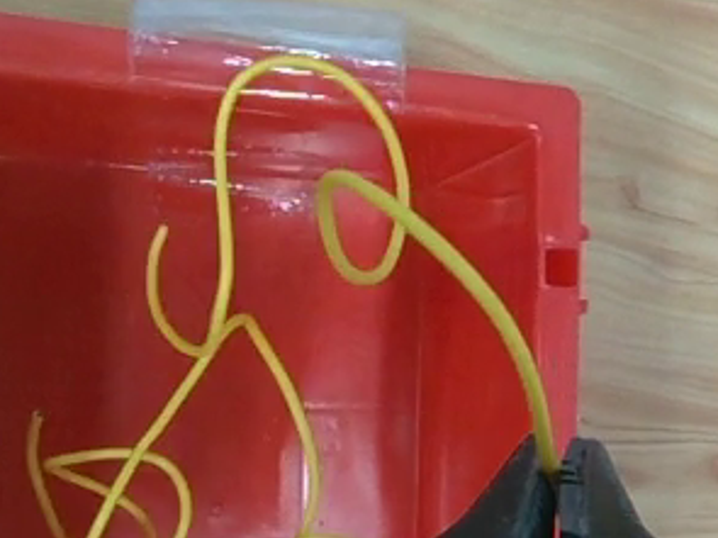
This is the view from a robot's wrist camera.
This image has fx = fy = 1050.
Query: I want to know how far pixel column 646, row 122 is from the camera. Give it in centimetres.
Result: 28.8 centimetres
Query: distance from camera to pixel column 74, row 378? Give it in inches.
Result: 10.0 inches
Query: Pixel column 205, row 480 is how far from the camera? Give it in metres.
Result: 0.258 metres
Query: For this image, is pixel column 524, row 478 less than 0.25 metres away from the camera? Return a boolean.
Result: true
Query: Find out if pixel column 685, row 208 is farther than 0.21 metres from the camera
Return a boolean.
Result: true
